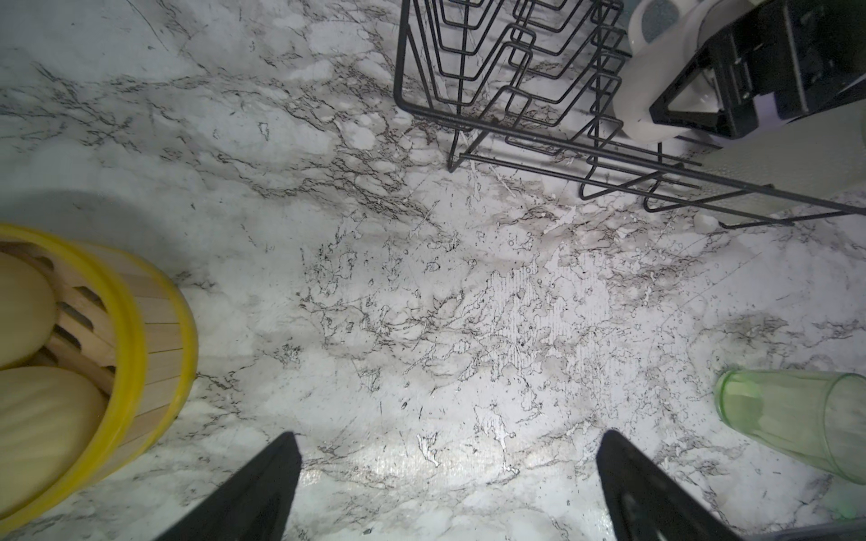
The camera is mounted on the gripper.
Prompt: Seen in this image, does the gripper lie left or right of the handle at 638,42?
Response: left

Prompt: From the camera's view, to reach the cup at 801,412, which way must the handle at 638,42 travel horizontally?
Response: right

Prompt: Should the handle at 638,42 go down or up in the frame in order to reach the cup at 801,412?
Response: down

Prompt: Would the fingertips stop short of being level with the handle at 638,42 if the gripper moved 100 mm the way it points? (yes/no)
Response: yes

